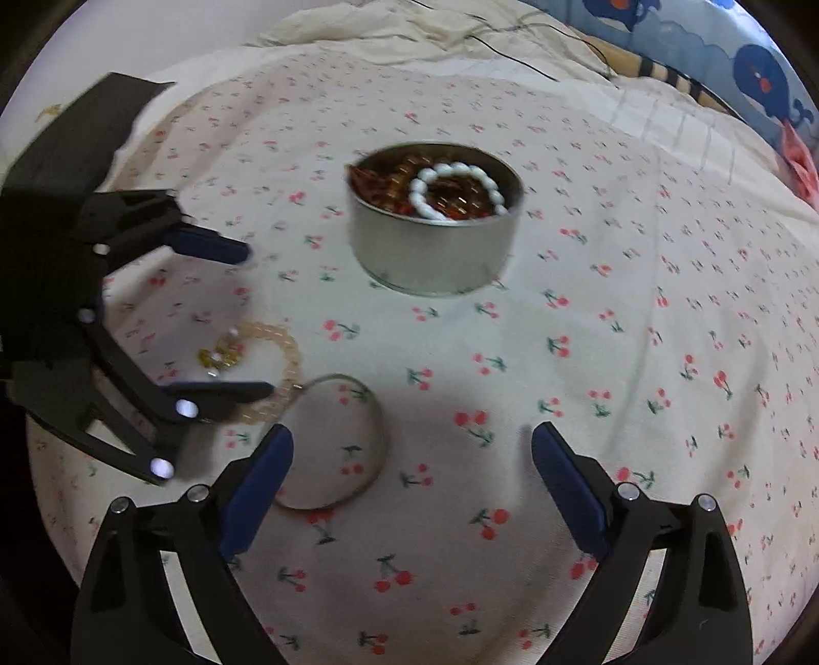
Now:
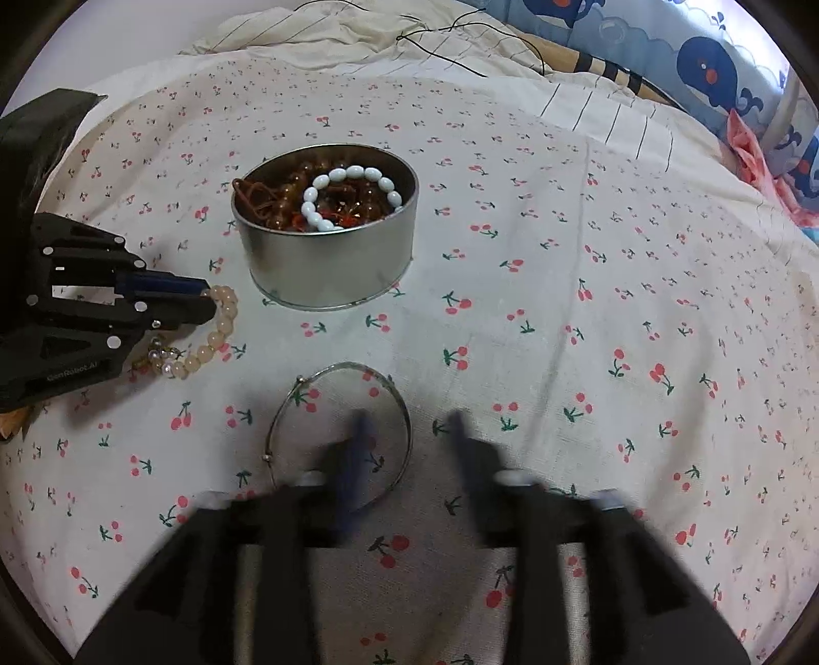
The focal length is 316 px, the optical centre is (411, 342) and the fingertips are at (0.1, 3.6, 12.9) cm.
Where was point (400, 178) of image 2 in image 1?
[501, 179]
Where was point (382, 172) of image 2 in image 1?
[485, 172]
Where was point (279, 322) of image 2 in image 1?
[390, 305]
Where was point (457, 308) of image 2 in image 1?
[556, 304]
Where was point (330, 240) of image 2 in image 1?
[445, 231]
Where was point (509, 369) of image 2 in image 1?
[602, 362]
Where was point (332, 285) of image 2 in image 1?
[442, 273]
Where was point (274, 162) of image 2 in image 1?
[381, 154]
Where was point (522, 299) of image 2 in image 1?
[611, 301]
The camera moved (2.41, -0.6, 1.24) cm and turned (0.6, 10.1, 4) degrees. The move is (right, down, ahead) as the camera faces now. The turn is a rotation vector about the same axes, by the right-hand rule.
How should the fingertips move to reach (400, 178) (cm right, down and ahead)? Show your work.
Match in image 1: (501, 179)
Lens distortion: too large to triangulate
Estimated depth ≈ 16.0 cm
Right of the camera ≈ -0.7 cm
Down from the camera ≈ -9.2 cm
Offset = (right, down, depth) - fingertips = (-0.7, -9.2, 16.0) - (0.1, 3.6, 12.9) = (-0.8, -12.8, 3.1) cm
Would closing now pinch that exact spot? no
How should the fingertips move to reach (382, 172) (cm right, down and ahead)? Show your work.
Match in image 1: (485, 172)
Lens distortion: too large to triangulate
Estimated depth ≈ 16.7 cm
Right of the camera ≈ -1.7 cm
Down from the camera ≈ -10.1 cm
Offset = (right, down, depth) - fingertips = (-1.7, -10.1, 16.7) - (0.1, 3.6, 12.9) = (-1.8, -13.7, 3.8) cm
Would closing now pinch that exact spot? no
